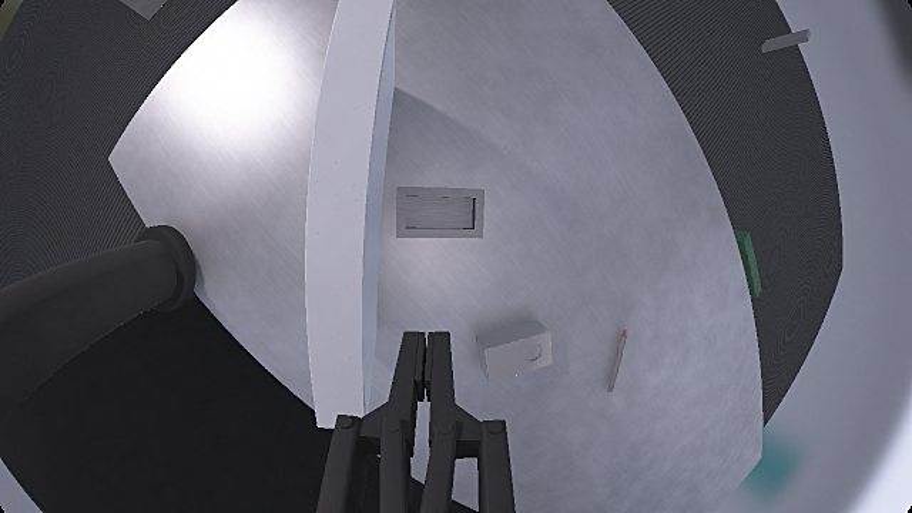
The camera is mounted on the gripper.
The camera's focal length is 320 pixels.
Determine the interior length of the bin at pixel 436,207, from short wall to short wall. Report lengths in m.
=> 0.060 meters
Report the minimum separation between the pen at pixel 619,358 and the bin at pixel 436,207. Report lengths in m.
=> 0.219 meters
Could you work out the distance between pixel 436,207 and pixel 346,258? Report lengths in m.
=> 0.151 meters
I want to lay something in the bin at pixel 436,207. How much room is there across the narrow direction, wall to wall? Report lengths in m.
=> 0.027 meters
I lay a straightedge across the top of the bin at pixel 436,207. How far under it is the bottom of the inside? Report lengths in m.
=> 0.010 meters
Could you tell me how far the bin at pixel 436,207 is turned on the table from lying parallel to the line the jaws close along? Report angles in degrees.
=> 1°
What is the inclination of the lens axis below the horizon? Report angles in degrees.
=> 76°
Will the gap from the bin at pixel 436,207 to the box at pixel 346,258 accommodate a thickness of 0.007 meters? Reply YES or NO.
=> YES
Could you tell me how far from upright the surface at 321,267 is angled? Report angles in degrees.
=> 90°
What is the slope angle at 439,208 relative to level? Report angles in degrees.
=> 0°
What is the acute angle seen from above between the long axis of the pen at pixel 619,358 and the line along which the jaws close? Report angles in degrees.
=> 87°
